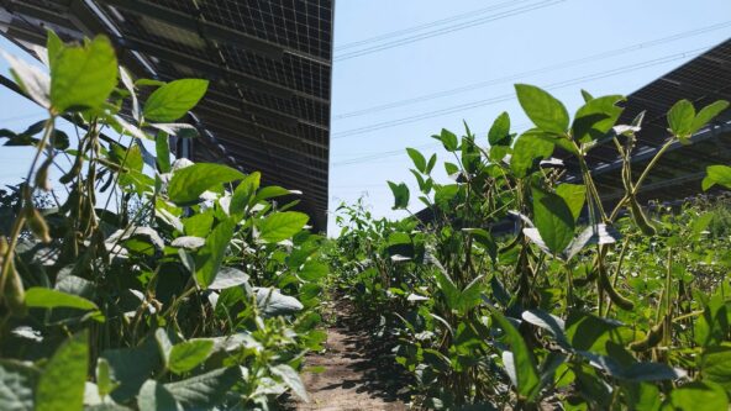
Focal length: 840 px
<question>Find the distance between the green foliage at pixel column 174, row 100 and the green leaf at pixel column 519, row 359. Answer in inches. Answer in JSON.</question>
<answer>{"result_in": 18.7}</answer>
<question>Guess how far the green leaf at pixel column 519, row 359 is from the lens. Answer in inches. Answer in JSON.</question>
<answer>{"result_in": 33.4}</answer>
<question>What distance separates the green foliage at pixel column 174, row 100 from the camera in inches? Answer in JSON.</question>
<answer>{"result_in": 37.4}</answer>
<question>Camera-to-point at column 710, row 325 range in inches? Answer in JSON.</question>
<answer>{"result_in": 39.0}</answer>
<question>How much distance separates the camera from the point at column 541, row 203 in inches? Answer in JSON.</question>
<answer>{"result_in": 37.1}</answer>
